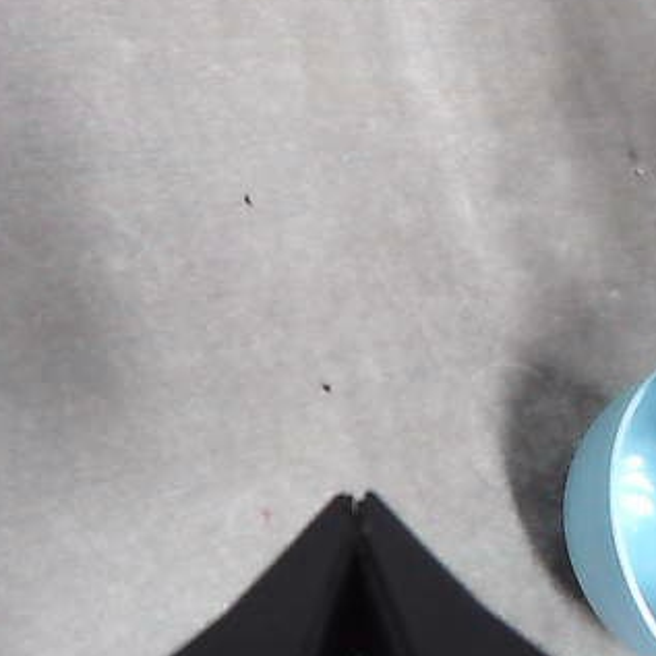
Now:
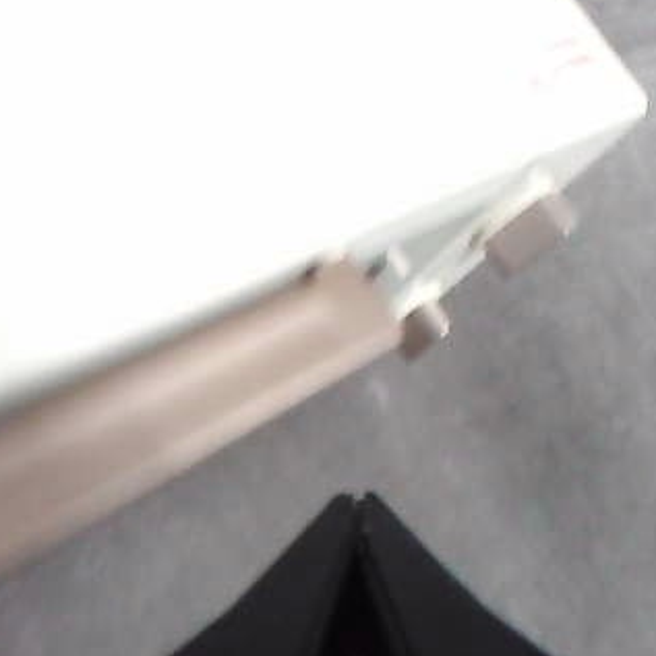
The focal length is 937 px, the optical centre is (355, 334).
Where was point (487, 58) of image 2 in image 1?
out of view
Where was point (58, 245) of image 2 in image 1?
out of view
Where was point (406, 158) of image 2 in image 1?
out of view
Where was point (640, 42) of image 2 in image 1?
out of view
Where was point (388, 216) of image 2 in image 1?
out of view
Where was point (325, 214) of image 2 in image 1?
out of view
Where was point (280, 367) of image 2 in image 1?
out of view
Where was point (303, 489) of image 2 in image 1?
out of view
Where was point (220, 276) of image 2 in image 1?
out of view
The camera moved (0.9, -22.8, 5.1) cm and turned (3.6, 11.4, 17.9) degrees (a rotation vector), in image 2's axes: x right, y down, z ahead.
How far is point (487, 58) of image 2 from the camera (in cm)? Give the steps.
Match in image 1: out of view, so can't triangulate
Depth by eye ≈ 27.8 cm
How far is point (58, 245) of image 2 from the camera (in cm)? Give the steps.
Match in image 1: out of view, so can't triangulate
Depth by eye ≈ 18.1 cm
